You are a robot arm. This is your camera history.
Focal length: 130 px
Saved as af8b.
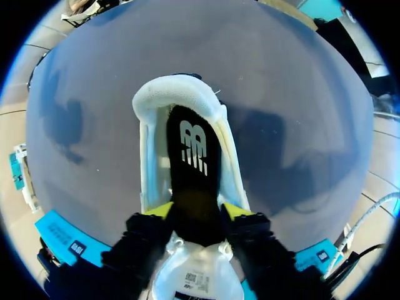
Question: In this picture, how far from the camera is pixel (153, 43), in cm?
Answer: 14.6 centimeters

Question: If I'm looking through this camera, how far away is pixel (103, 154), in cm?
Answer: 18.3 centimeters

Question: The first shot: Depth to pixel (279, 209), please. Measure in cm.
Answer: 20.1 centimeters

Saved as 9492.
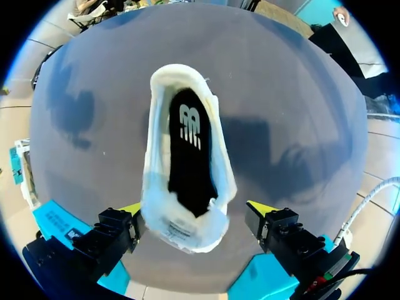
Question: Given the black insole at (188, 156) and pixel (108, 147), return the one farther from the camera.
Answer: pixel (108, 147)

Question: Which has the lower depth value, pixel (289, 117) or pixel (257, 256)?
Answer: pixel (289, 117)

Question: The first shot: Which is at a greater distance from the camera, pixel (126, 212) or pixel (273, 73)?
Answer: pixel (126, 212)

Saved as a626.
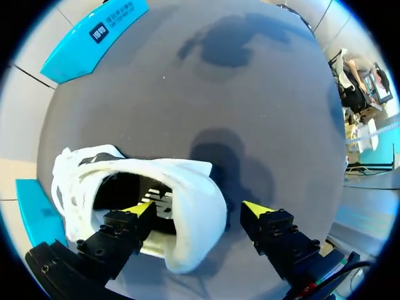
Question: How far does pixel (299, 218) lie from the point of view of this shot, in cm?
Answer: 14.9 centimeters

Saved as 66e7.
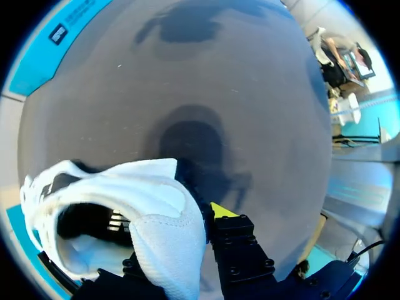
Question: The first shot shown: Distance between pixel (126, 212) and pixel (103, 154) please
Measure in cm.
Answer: 11.6 centimeters

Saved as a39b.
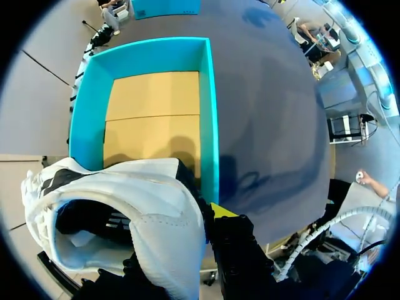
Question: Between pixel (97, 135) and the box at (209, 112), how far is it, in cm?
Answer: 29.7 centimeters

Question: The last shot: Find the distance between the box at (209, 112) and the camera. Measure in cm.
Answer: 22.4 centimeters

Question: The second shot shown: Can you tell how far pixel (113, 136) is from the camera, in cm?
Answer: 21.3 centimeters

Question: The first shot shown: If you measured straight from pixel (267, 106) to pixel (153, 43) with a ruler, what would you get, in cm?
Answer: 20.1 centimeters

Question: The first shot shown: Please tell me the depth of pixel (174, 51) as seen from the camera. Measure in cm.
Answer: 15.0 centimeters

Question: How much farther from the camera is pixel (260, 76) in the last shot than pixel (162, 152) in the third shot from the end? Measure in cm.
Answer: 19.9 centimeters

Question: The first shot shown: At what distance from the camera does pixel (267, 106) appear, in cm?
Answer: 16.5 centimeters

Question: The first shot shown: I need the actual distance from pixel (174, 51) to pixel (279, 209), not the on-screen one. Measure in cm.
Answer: 32.4 centimeters

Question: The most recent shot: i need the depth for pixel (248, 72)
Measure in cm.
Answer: 36.8 centimeters

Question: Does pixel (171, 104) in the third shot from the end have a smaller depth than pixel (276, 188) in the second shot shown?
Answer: yes

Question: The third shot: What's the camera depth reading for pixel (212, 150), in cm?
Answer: 17.1 centimeters

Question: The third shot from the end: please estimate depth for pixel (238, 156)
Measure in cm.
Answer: 16.8 centimeters

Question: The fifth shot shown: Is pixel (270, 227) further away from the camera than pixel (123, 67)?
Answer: yes

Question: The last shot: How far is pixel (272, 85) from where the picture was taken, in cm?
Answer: 37.8 centimeters

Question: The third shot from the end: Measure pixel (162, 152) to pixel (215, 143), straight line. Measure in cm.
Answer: 7.2 centimeters

